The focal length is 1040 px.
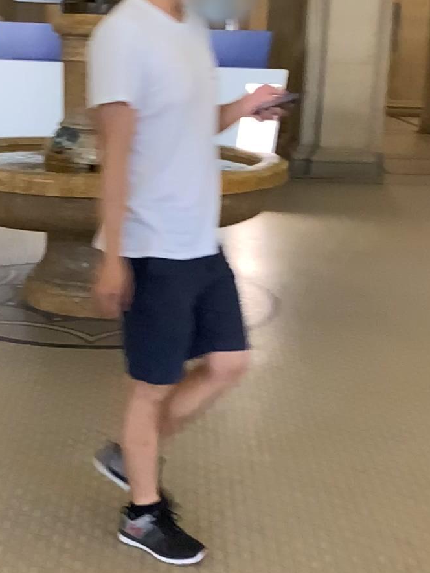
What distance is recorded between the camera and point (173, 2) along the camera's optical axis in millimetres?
2591

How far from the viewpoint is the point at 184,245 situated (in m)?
2.67

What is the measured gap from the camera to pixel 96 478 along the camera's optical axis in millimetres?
3414

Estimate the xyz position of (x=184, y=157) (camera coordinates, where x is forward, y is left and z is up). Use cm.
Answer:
(263, 8, 32)

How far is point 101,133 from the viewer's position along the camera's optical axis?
2.44m

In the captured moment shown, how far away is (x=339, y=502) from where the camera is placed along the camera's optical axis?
3291 mm

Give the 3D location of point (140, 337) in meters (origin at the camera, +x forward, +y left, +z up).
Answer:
(2.68, 0.19, -0.13)

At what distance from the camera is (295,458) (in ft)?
11.9

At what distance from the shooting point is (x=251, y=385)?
4291 millimetres

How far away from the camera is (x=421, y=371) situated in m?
4.57

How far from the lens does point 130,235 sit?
2614mm
